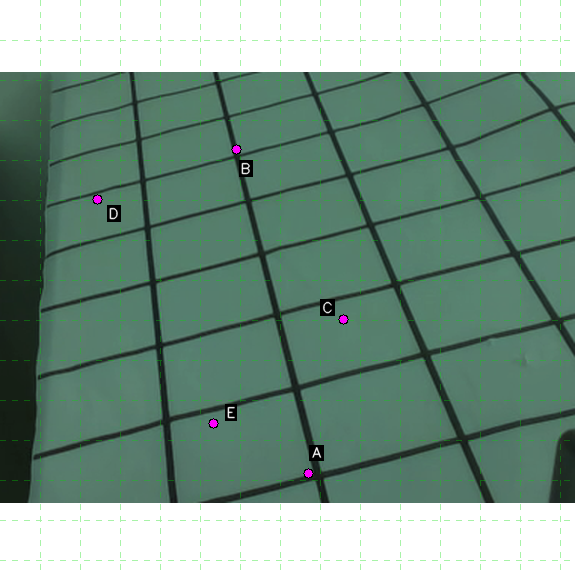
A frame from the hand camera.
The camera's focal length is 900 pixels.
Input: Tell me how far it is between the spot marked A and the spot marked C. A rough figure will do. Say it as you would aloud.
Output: Seventy-three millimetres.
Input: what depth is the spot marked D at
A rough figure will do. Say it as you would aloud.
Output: Four hundred sixty-six millimetres.
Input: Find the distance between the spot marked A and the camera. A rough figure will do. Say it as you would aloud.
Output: Three hundred nine millimetres.
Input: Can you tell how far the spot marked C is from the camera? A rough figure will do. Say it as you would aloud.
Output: Three hundred sixty millimetres.
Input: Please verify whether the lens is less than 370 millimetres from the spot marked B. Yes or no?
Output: No.
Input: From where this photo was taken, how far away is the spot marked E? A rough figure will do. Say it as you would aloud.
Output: Three hundred thirty-four millimetres.
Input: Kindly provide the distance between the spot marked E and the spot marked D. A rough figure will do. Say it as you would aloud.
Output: One hundred seventy-eight millimetres.
